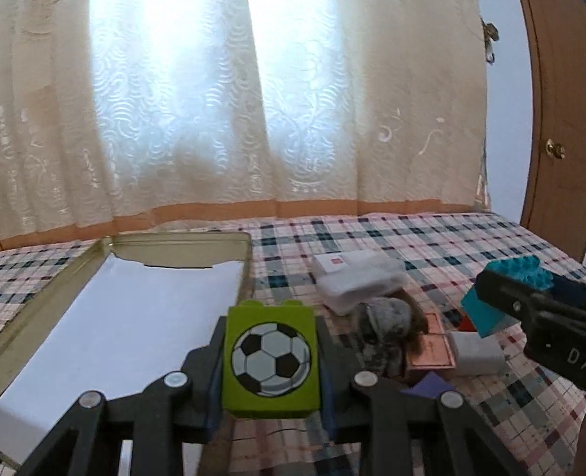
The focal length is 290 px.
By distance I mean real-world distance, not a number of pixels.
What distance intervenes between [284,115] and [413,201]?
300 millimetres

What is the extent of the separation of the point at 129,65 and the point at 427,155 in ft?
1.776

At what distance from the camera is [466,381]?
0.181 m

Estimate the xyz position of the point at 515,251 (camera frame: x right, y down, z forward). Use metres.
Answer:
(0.394, 0.018, 0.399)

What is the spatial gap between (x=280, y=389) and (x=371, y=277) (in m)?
0.195

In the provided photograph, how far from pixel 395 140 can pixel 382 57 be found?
6.01 inches

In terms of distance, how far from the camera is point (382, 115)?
0.456 metres

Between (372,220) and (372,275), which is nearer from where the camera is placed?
(372,275)

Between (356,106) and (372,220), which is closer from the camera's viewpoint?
(356,106)

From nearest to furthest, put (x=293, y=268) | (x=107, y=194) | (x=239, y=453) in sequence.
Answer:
1. (x=239, y=453)
2. (x=293, y=268)
3. (x=107, y=194)

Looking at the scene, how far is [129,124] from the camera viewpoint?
14.80 inches

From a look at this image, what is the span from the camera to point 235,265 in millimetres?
328

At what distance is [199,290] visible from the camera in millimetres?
293

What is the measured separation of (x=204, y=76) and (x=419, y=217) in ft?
1.483

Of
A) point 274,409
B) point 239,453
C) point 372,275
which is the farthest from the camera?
point 372,275

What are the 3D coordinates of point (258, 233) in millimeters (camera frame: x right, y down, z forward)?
(-54, -8, 451)

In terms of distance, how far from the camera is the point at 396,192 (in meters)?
0.526

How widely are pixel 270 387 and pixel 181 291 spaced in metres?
0.235

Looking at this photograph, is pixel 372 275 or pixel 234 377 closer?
pixel 234 377

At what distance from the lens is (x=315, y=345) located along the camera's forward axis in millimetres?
93

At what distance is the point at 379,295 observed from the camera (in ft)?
0.832

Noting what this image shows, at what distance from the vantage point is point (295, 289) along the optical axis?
0.310 metres

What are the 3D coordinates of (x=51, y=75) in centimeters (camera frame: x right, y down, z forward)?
(-37.9, -27.3, 28.7)
